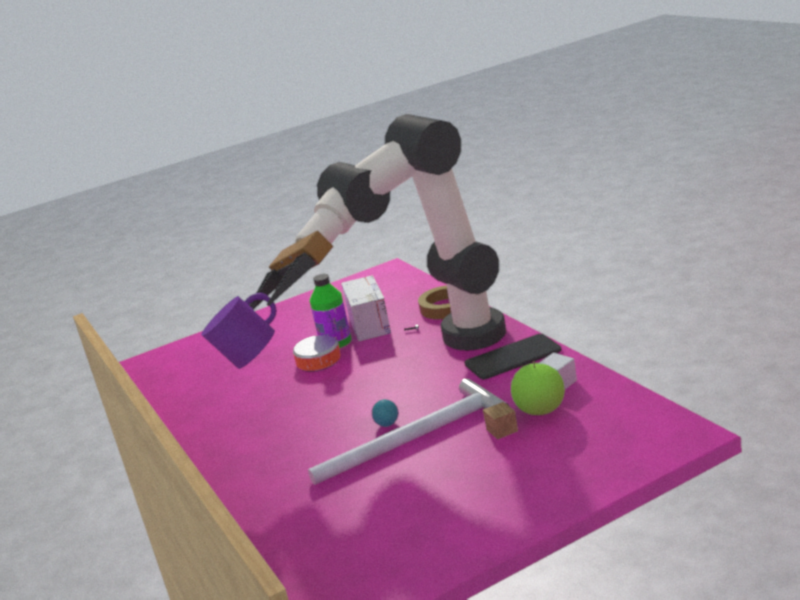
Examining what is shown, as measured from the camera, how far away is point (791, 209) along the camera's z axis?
148.47 inches

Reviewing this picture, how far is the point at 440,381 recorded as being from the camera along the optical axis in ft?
5.72

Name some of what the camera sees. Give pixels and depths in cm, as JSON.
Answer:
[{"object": "ball", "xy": [385, 413], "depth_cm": 161.2}, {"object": "block", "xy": [500, 420], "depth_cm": 153.6}]

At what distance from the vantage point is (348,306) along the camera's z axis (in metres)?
1.98

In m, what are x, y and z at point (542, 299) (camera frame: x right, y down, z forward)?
(0.483, -0.002, 3.452)

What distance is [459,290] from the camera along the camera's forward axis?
5.912 ft

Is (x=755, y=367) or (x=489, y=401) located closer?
(x=489, y=401)

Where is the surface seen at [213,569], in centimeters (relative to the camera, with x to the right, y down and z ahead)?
(-26.5, 38.3, 144.9)

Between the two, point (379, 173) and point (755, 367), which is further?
point (755, 367)

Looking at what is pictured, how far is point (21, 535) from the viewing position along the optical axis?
2705mm

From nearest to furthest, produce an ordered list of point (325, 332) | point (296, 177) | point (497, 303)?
point (325, 332) < point (497, 303) < point (296, 177)

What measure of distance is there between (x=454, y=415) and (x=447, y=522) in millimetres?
253

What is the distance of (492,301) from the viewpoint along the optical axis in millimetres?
3509

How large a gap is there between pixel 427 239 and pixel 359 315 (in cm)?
226.7

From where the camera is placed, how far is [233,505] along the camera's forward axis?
151.2cm

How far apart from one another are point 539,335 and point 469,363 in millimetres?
145

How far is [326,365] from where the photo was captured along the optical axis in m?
1.85

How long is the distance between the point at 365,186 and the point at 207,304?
2.36 meters
